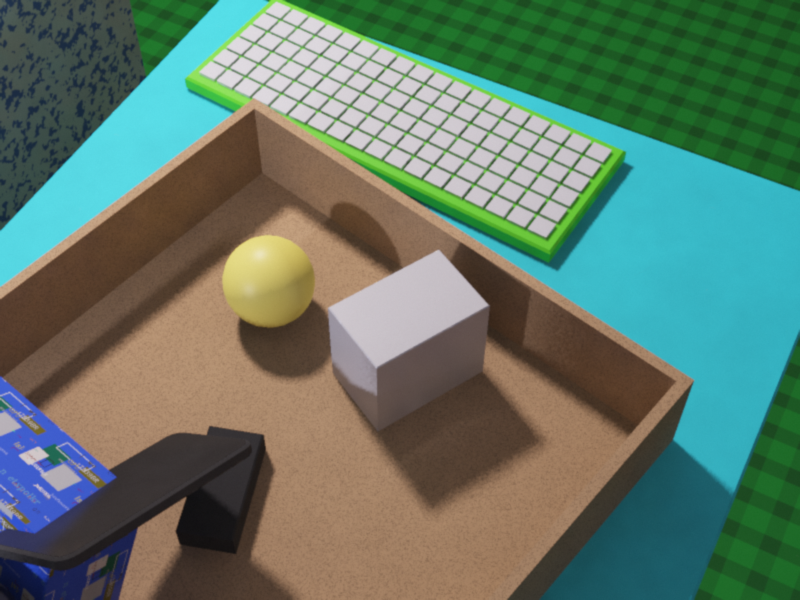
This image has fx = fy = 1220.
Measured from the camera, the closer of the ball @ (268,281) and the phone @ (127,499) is the phone.
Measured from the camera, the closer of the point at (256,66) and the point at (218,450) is the point at (218,450).
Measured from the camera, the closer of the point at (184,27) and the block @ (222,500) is the block @ (222,500).
